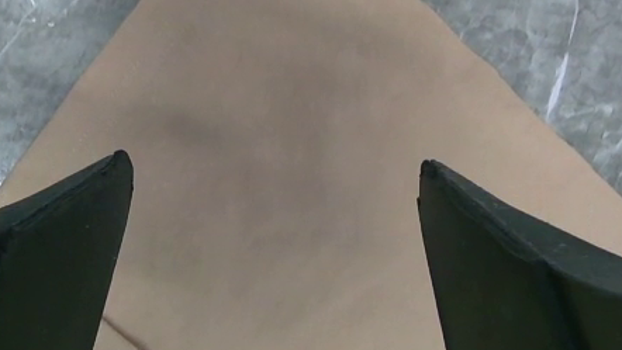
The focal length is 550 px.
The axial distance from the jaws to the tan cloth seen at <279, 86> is 8.1cm.
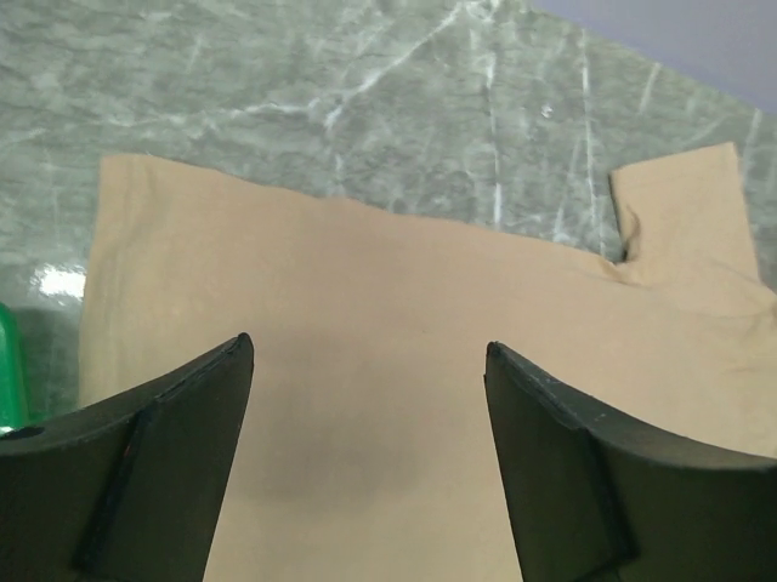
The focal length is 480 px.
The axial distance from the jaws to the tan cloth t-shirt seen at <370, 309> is 12.1cm.
